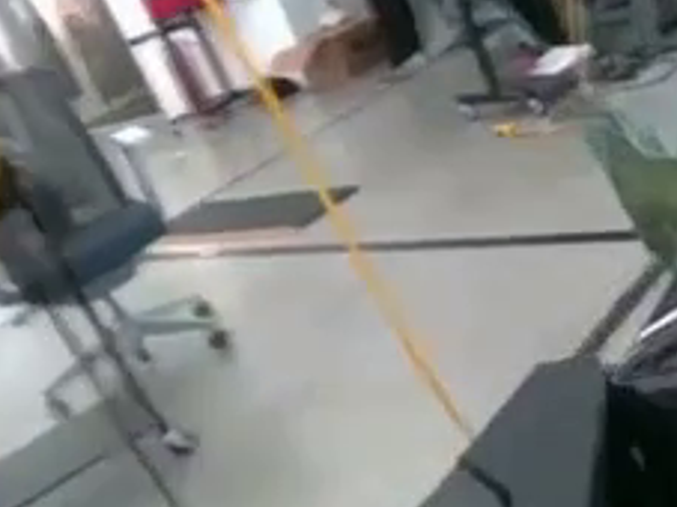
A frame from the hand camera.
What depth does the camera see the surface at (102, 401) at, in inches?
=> Looks like 129.8 inches.
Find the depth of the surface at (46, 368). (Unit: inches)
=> Roughly 154.1 inches.
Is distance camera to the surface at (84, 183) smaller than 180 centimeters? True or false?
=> false
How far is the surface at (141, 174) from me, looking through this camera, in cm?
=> Close to 377.6 centimeters.
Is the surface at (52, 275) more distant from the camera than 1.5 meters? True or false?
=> true
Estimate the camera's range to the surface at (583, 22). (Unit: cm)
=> It's about 465.8 centimeters away.
